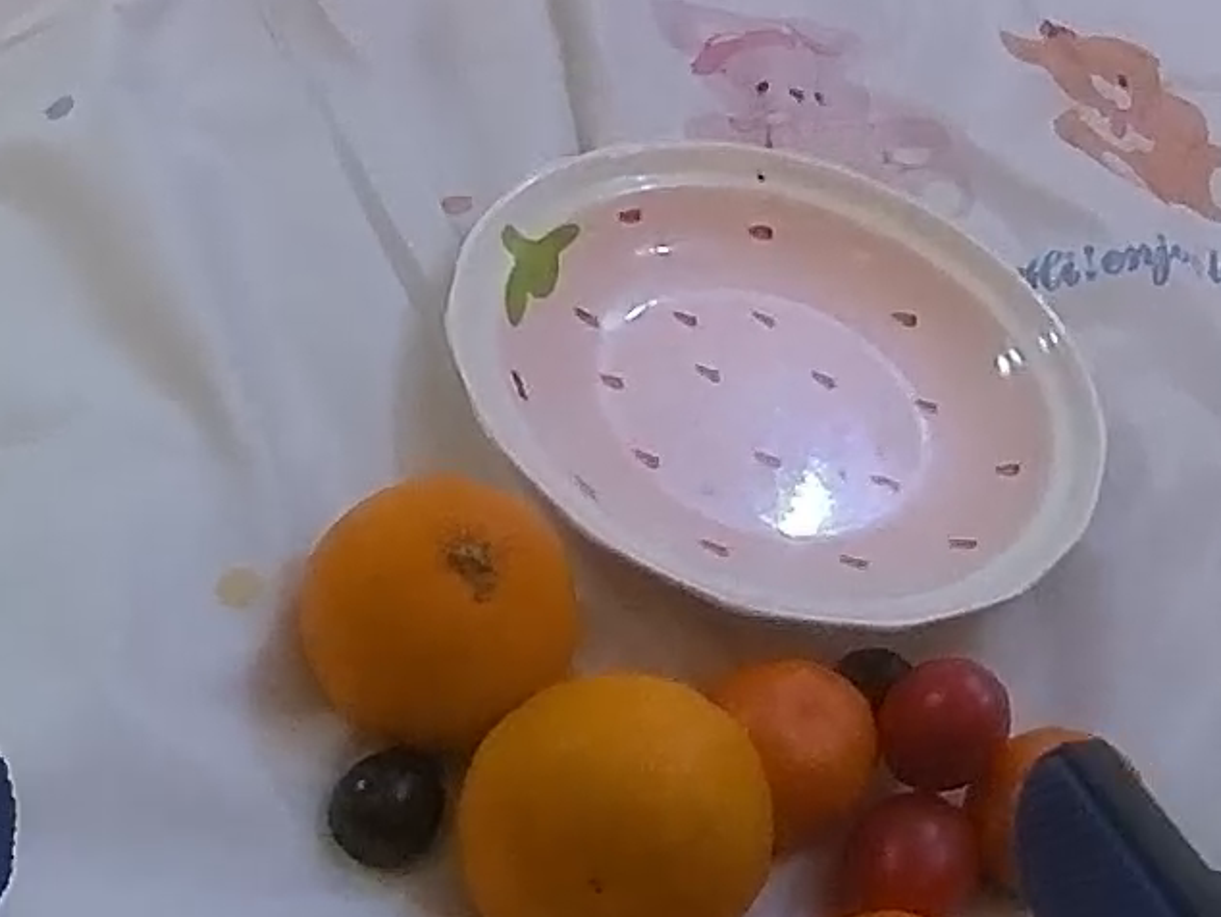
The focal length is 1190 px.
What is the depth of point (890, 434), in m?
0.353
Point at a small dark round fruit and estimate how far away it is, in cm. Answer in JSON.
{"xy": [389, 806], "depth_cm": 23.4}
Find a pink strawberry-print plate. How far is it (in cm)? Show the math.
Pixel: (744, 363)
Endpoints: (473, 231), (1079, 535)
Size in the image = √((1079 − 473)² + (535 − 231)²) = 678 px
Real size ≈ 19.7 cm
Depth = focal length × real size / size in the image = 1190 × 19.7 / 678 = 34.6 cm
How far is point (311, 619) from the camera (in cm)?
24.8
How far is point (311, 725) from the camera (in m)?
0.250
